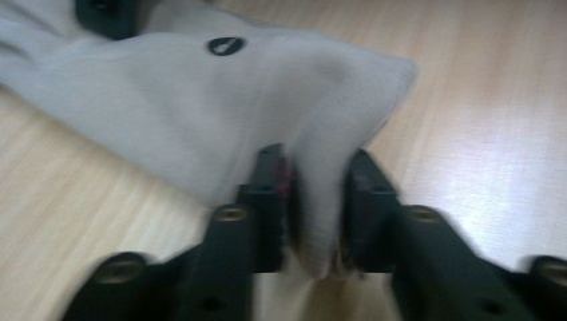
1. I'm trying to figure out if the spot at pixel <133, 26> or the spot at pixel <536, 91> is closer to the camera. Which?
spot at pixel <536, 91>
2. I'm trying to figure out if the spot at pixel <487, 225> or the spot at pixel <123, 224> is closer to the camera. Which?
spot at pixel <487, 225>
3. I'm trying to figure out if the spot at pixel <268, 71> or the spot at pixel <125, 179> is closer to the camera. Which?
spot at pixel <268, 71>
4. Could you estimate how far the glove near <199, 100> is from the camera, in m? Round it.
0.12
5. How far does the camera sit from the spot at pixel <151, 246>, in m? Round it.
0.12
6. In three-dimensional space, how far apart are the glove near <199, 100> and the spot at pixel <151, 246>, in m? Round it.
0.06
